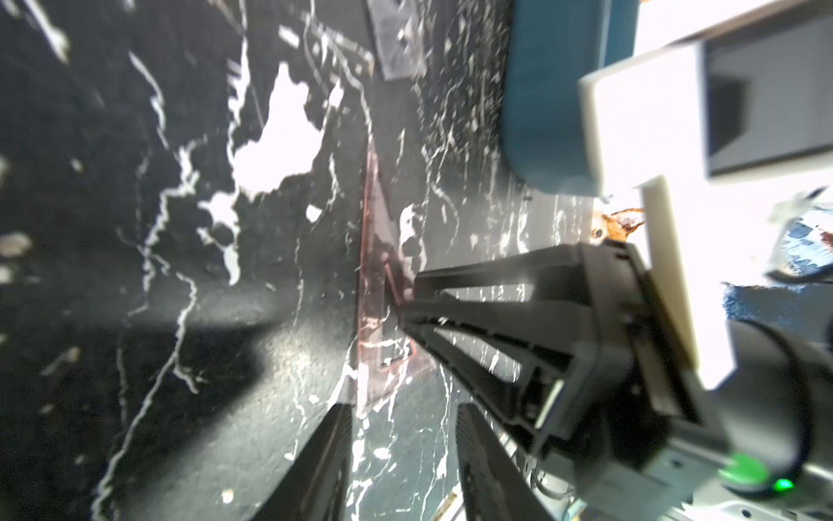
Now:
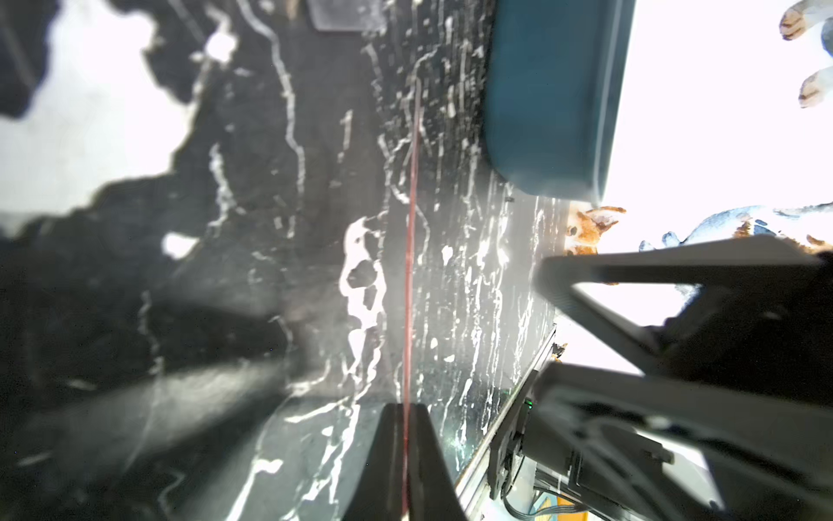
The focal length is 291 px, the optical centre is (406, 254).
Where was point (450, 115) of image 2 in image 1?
[474, 129]
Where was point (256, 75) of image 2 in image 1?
[352, 111]
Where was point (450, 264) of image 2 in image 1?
[477, 249]
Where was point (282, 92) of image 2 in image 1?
[365, 121]
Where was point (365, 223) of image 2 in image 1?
[413, 209]
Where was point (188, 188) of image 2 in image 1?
[319, 179]
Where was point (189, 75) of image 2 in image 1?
[321, 115]
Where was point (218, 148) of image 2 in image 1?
[333, 156]
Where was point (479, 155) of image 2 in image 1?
[498, 160]
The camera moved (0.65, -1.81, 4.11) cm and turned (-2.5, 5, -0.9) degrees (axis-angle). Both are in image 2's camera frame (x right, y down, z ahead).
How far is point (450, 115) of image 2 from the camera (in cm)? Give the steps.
Match in image 1: (474, 129)
Lens distortion: small
Without the rotation = (474, 129) rotated by (2.5, -5, 0.9) degrees = (451, 117)
Disparity in y = 117 - 115 = 2 px, too small to triangulate
Depth by eye ~ 15.3 cm
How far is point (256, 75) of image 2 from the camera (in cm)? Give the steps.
Match in image 1: (352, 111)
Lens distortion: small, but non-square pixels can throw off triangulation
Depth by eye ~ 7.3 cm
